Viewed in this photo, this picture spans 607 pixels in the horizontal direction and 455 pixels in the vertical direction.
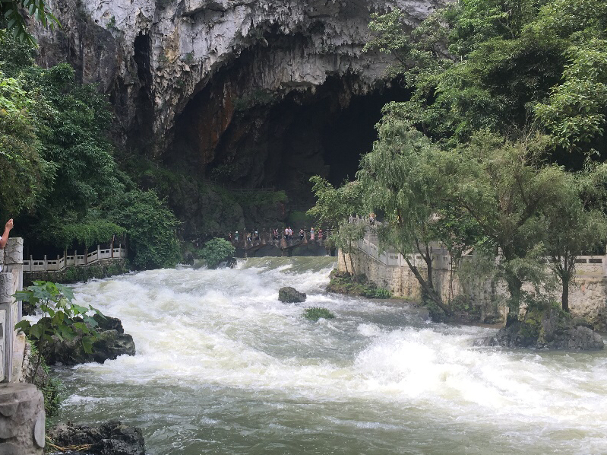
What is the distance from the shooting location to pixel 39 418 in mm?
2114

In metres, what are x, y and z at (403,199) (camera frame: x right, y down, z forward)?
(2.44, -0.70, 16.20)

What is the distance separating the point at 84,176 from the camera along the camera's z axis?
67.6 ft

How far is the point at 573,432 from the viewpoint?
27.4ft

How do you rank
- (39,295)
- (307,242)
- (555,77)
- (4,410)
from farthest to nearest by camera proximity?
(307,242), (555,77), (39,295), (4,410)

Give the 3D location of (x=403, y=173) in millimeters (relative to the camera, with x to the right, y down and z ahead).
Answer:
(2500, -1390, 16521)

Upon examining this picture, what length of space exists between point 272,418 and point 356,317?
937 cm

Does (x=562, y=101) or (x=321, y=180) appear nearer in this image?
(x=562, y=101)

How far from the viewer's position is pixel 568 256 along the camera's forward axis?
50.3ft

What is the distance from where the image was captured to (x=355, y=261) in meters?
23.9

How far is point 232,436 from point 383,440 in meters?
1.81

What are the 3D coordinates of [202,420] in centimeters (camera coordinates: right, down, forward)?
(-134, 253, 856)

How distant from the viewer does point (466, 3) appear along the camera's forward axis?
78.0 feet

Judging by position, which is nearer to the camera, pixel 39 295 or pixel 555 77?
pixel 39 295

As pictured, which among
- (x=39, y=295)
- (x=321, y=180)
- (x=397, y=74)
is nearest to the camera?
(x=39, y=295)

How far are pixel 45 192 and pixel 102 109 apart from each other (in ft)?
24.0

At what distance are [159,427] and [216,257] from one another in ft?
72.3

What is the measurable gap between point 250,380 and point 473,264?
6.81 metres

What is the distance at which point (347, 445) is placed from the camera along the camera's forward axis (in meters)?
7.72

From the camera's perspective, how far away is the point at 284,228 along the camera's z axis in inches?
1429

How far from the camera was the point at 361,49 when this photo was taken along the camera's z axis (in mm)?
30769

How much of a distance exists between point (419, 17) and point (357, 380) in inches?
877

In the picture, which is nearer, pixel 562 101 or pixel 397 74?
pixel 562 101
